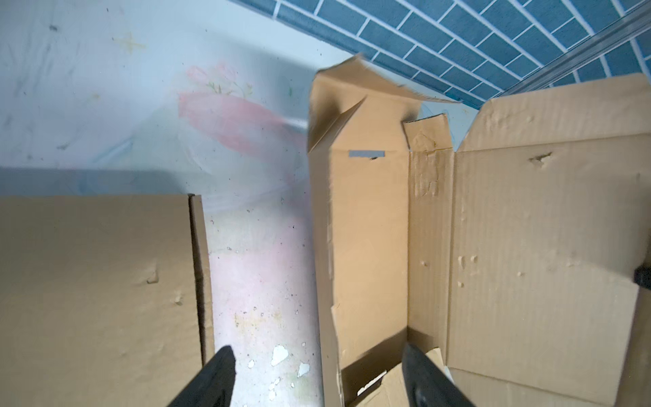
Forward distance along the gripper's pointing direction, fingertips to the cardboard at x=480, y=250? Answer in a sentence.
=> The along-axis distance from the fingertips to the cardboard at x=480, y=250 works out to 0.16 m.
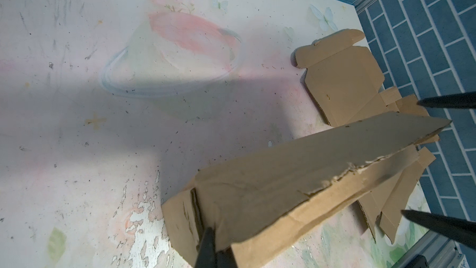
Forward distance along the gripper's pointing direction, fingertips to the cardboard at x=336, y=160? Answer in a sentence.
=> The along-axis distance from the fingertips to the cardboard at x=336, y=160 works out to 0.04 m.
